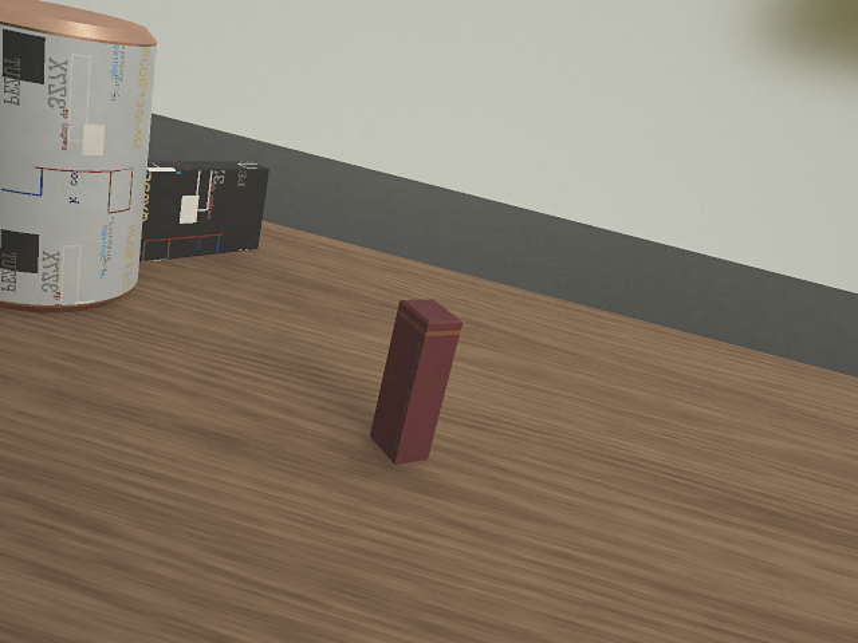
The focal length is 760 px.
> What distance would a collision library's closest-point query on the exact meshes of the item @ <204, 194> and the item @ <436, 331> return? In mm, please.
Around 170mm.
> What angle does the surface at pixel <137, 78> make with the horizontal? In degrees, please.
Around 90 degrees.
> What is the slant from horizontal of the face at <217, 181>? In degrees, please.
Around 90 degrees.
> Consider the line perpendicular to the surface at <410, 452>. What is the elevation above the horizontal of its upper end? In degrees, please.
Around 0 degrees.
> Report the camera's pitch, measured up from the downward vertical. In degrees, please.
Around 69 degrees.
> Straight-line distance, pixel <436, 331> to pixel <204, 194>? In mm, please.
Around 196mm.
